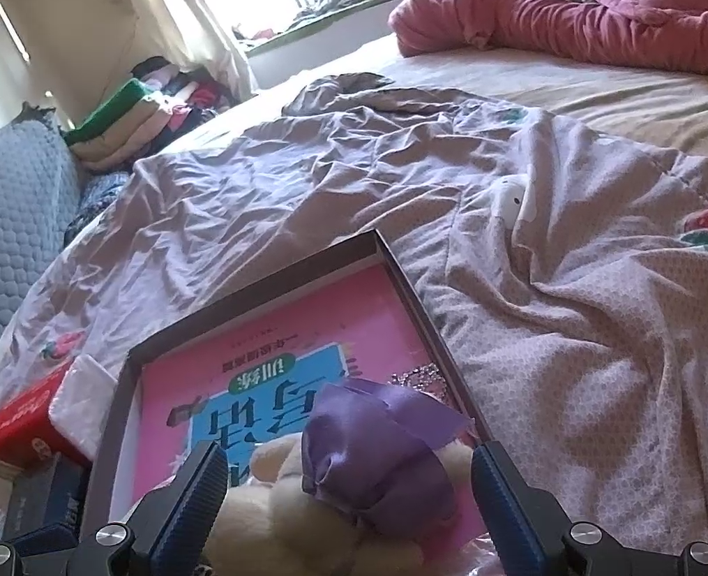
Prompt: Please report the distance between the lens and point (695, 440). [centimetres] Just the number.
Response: 12.9

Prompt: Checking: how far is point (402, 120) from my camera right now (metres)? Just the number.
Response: 0.588

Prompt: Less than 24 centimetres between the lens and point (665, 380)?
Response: yes

